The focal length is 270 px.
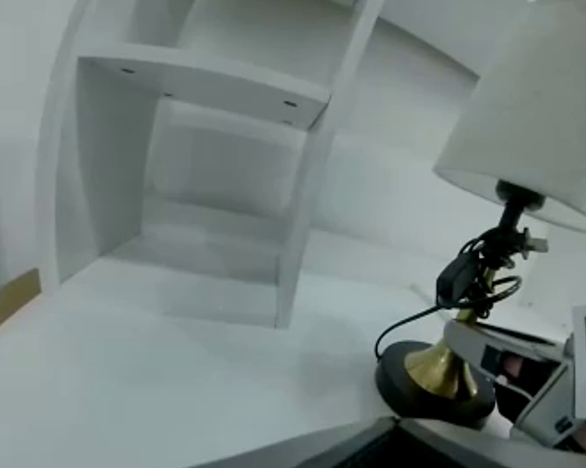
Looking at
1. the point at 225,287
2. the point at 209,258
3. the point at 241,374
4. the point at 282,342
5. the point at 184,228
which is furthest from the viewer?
the point at 184,228

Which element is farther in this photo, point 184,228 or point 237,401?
point 184,228

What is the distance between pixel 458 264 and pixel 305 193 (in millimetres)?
157

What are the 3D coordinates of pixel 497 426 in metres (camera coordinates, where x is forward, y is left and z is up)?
(0.161, -0.182, -0.184)

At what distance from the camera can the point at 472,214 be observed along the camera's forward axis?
535 mm

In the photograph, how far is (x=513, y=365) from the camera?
12.2 cm

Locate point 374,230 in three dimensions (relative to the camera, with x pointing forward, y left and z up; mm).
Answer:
(538, -164, 10)

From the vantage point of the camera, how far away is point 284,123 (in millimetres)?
460

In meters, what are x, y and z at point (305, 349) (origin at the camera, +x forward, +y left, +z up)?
(0.271, -0.008, -0.121)

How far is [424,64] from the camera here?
462 millimetres

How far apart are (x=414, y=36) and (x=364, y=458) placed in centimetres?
63.4

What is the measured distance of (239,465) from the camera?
0.065m

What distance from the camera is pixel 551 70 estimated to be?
11.3cm

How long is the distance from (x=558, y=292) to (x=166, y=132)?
0.941 metres

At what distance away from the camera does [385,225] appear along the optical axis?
21.10 inches

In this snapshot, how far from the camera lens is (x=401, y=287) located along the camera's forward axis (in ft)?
1.751

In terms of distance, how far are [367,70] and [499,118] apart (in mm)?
403

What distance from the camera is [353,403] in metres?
0.201

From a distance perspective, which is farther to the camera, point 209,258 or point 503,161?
point 209,258

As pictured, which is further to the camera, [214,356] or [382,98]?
[382,98]

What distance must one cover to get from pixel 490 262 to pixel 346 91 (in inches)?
8.05

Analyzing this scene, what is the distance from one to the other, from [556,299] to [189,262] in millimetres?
829

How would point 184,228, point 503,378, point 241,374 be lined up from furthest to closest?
point 184,228 > point 241,374 > point 503,378
